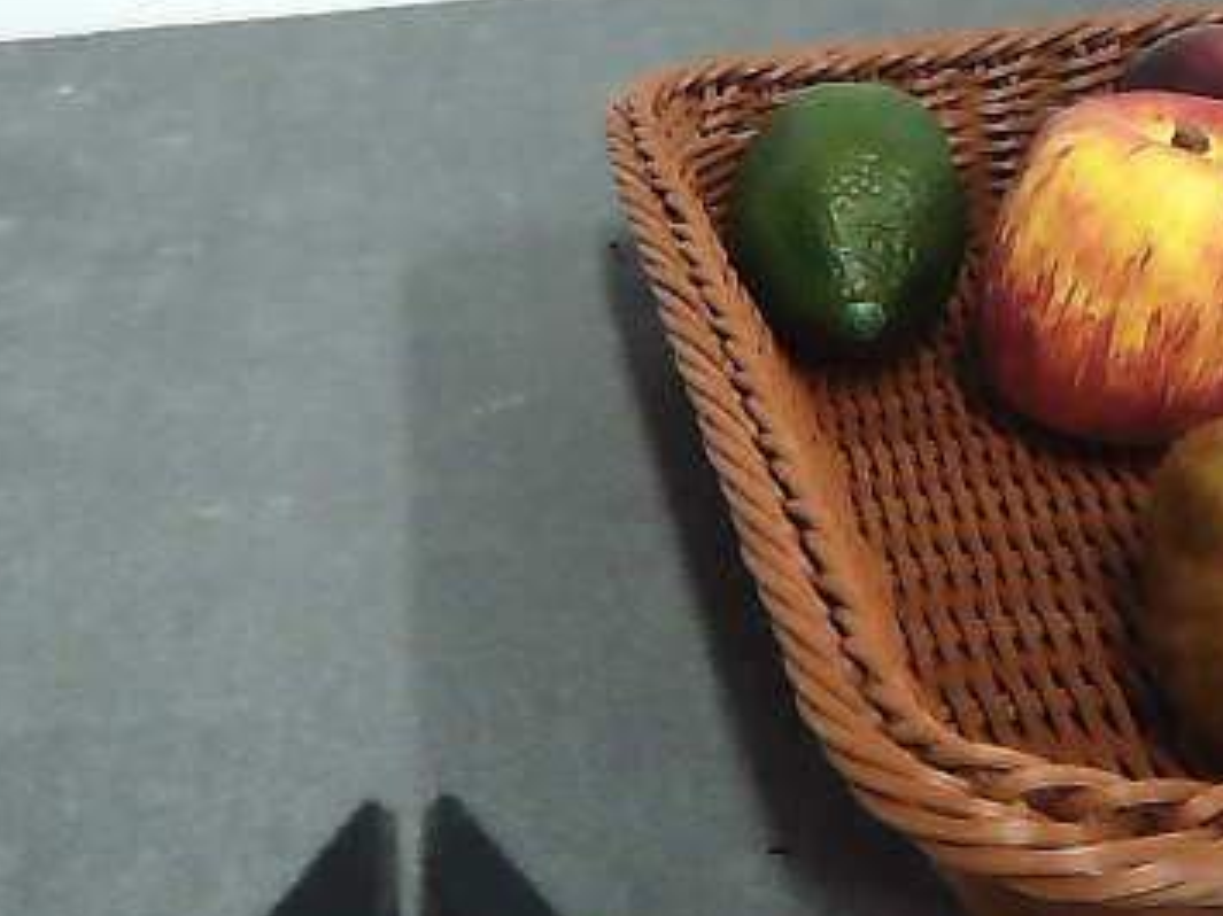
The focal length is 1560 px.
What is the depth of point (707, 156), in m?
0.41
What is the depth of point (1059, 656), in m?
0.29
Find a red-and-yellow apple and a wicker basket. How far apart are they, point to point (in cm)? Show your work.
Red-and-yellow apple: pixel (1169, 242), depth ≈ 30.3 cm
Wicker basket: pixel (942, 552), depth ≈ 31.9 cm
Offset across the image ≈ 7.2 cm
Depth offset = 31.9 - 30.3 = 1.6 cm
Straight-line distance = √(offset across the image² + depth offset²) = √(7.2² + 1.6²) = 7.4 cm
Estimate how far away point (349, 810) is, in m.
0.29
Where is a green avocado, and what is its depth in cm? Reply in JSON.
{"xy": [849, 218], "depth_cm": 35.6}
